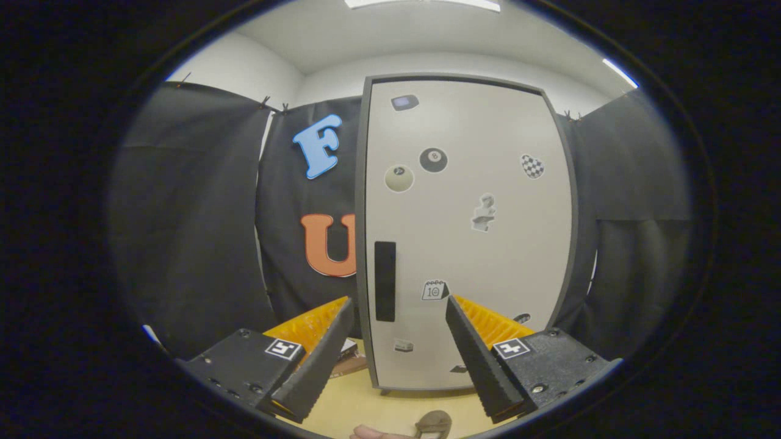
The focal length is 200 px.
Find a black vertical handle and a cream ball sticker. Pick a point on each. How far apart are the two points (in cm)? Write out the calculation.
Black vertical handle: pixel (385, 280), depth: about 30.7 cm
Cream ball sticker: pixel (399, 178), depth: about 29.4 cm
Gap in the image plane: about 18.3 cm
Depth gap = 30.7 - 29.4 = 1.3 cm
Straight-line distance = sqrt(gap in the image plane^2 + depth gap^2) = sqrt(18.3^2 + 1.3^2) = 18.3 cm
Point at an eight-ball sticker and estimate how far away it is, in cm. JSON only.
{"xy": [434, 160], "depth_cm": 28.4}
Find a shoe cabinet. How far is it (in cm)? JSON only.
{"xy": [467, 238], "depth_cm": 28.4}
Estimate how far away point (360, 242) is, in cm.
31.1
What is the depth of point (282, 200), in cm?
89.9
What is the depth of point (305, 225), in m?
0.876
